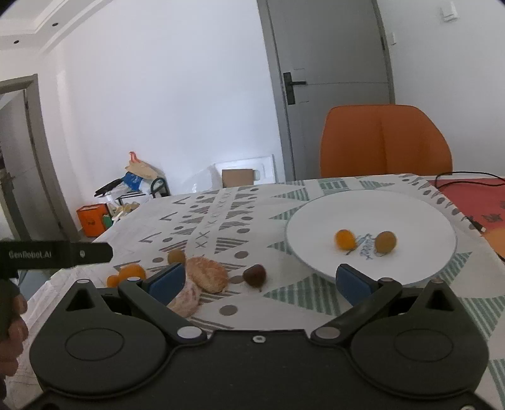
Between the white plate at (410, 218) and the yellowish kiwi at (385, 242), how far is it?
about 7.2 cm

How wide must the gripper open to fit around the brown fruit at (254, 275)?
about 2.5 cm

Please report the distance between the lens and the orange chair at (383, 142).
about 68.9 cm

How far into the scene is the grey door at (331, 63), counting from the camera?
about 134.5 cm

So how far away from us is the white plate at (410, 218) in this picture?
about 26.8 cm

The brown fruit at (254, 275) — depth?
about 24.1 cm

